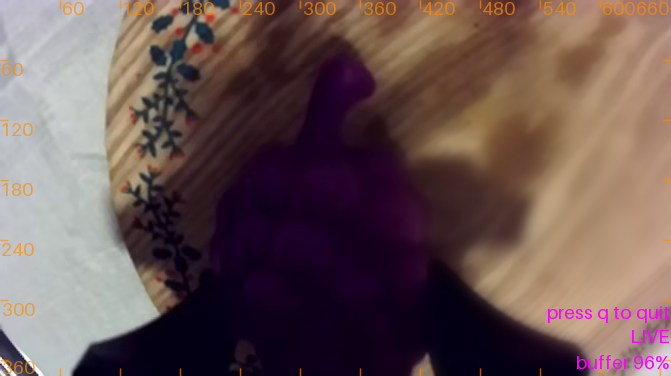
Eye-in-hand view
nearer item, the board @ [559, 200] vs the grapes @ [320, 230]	grapes
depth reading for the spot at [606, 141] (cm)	12.8
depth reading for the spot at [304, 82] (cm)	11.7
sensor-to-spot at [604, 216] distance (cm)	13.8
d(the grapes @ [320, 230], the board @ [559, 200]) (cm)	10.2
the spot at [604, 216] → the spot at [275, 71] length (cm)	14.2
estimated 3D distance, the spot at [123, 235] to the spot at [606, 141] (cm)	18.9
